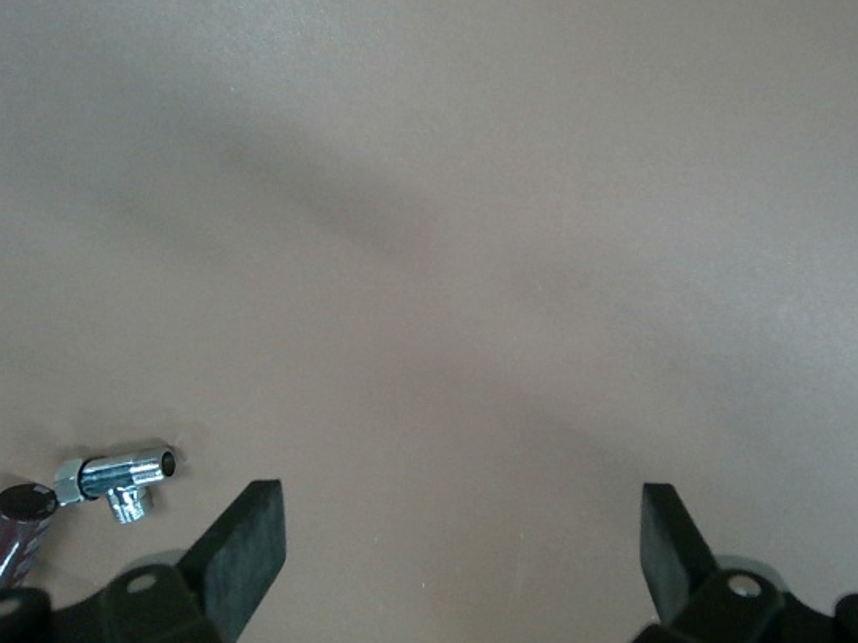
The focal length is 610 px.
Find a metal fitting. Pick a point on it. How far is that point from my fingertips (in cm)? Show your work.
Where the fingertips would meet: pixel (461, 517), depth ≈ 16.4 cm
Metal fitting: pixel (123, 477), depth ≈ 33.3 cm
Ahead = object depth - fingertip depth = 33.3 - 16.4 = 16.9 cm
Right of the fingertips ≈ -19.8 cm
Down from the fingertips ≈ 4.3 cm
Straight-line distance = √(ahead² + right² + down²) = √(16.9² + (-19.8)² + 4.3²) = 26.4 cm
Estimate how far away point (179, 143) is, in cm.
31.2
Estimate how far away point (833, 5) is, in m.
0.302
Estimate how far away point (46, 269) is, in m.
0.326
